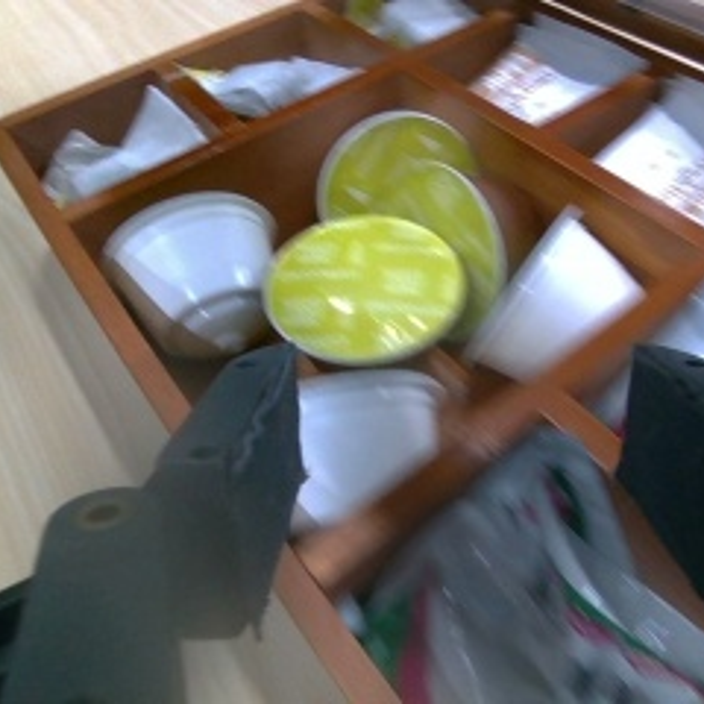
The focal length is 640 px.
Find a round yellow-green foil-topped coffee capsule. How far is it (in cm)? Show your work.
Location: (368, 274)
Edge pixels: (265, 300), (460, 279)
Span in the image = √((460 - 265)² + (300 - 279)²) = 196 px
Actual span ≈ 5.3 cm
Depth = focal length · actual span / span in the image = 640 · 5.3 / 196 = 17.3 cm
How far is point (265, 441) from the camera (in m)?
0.078
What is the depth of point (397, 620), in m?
0.123
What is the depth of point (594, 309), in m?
0.159
